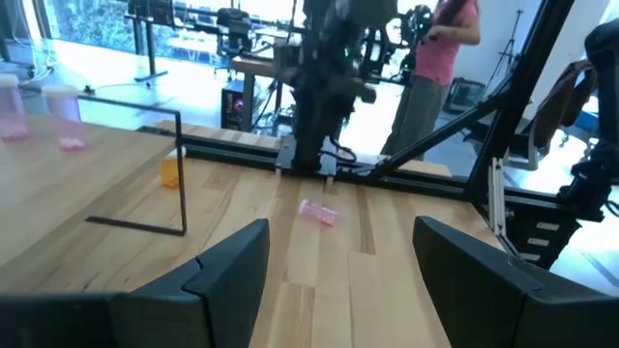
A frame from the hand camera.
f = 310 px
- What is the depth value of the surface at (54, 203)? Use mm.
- Depth: 238 millimeters.
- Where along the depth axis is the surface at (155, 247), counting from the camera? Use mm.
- It's about 415 millimeters away.
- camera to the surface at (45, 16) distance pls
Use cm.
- 398.1 centimeters from the camera.
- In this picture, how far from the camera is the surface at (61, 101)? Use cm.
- About 28.9 centimeters.
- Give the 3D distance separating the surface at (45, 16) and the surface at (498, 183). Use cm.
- Best guess: 547.4 centimeters.
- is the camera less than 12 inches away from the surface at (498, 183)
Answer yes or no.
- No
